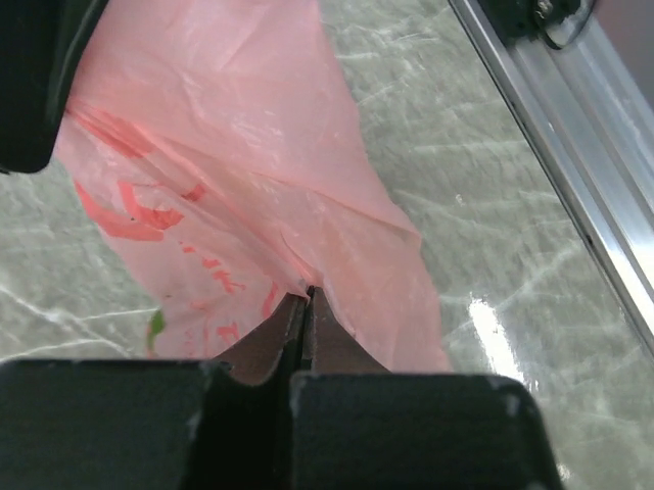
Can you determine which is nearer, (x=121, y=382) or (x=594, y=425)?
(x=121, y=382)

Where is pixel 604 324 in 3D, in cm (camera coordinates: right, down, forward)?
(21.8, 6.0, 31.0)

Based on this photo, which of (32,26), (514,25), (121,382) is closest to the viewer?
(121,382)

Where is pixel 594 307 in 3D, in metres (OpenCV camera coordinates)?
(0.211, 0.047, 0.312)

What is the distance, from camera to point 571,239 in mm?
320

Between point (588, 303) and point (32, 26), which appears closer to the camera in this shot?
point (32, 26)

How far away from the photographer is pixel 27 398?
0.03 metres

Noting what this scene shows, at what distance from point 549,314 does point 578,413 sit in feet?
0.25

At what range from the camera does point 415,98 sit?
0.34 meters

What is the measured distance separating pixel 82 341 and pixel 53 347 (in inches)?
1.05

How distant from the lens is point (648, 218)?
1.036 feet

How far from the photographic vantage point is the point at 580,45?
0.34 metres

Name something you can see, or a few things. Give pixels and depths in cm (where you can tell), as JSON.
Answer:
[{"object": "pink film", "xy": [257, 153]}, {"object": "aluminium rail", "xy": [552, 134], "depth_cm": 33.1}]

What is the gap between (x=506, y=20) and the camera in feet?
1.11

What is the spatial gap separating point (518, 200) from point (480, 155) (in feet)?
0.16

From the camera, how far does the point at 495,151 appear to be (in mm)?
333

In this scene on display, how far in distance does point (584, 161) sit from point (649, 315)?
0.13 meters

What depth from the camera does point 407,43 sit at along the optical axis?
13.84 inches
